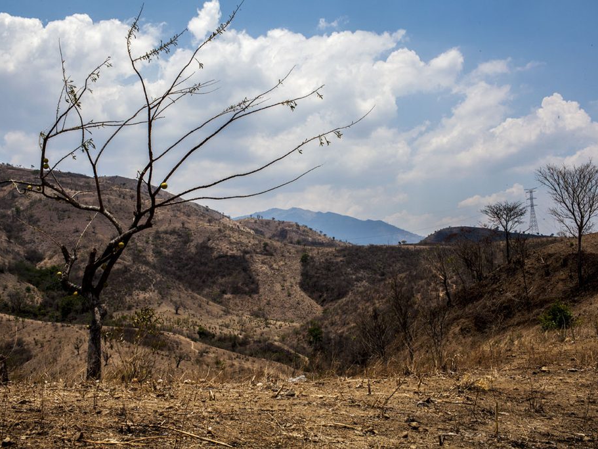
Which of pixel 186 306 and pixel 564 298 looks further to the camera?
pixel 186 306

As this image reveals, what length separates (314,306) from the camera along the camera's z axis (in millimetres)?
63820

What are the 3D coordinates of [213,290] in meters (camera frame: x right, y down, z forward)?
(-14.18, 10.96, 66.40)

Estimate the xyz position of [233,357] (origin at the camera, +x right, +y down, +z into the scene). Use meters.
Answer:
(-4.83, 9.80, 29.63)

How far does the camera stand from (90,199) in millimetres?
73166

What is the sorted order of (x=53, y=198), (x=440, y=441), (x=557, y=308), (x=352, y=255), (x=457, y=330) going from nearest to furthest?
(x=440, y=441) < (x=53, y=198) < (x=557, y=308) < (x=457, y=330) < (x=352, y=255)

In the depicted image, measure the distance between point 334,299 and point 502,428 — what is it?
207ft

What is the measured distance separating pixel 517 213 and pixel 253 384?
36868 mm

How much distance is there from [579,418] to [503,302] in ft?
91.6

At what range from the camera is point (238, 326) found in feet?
164

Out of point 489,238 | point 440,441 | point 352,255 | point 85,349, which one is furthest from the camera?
point 352,255

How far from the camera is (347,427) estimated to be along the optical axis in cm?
323

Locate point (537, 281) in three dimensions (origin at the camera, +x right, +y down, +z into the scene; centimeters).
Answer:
(1648, 391, 2817)

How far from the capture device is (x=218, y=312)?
56.1m

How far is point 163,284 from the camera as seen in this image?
56.4 meters

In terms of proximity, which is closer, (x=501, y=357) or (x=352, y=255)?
(x=501, y=357)

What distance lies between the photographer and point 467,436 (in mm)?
3137

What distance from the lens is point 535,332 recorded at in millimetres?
16856

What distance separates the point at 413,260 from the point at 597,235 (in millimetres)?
41687

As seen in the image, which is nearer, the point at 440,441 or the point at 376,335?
the point at 440,441

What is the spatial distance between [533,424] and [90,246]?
62508mm

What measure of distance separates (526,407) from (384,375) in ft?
6.62

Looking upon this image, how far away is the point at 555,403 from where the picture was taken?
4014 mm
